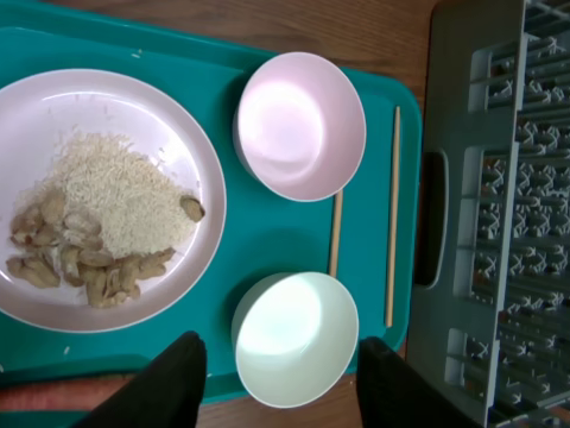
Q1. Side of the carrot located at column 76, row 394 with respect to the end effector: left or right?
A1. Left.

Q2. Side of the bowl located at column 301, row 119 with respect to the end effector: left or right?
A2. Right.

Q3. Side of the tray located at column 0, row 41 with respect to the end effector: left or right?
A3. Left.

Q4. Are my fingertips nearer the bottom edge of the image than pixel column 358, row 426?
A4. No.

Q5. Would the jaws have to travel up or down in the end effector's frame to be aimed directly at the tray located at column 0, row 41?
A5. Up.

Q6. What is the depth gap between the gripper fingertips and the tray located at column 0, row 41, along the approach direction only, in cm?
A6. Around 20.8 cm.

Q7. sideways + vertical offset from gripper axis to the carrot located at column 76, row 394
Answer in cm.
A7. 14.9 cm left, 16.6 cm down.

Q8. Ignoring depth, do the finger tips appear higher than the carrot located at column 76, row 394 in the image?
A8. Yes.

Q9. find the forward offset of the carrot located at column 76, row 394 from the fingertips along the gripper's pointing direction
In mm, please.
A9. Around 120 mm.

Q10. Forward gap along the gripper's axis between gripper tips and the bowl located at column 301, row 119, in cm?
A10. Around 29.0 cm.

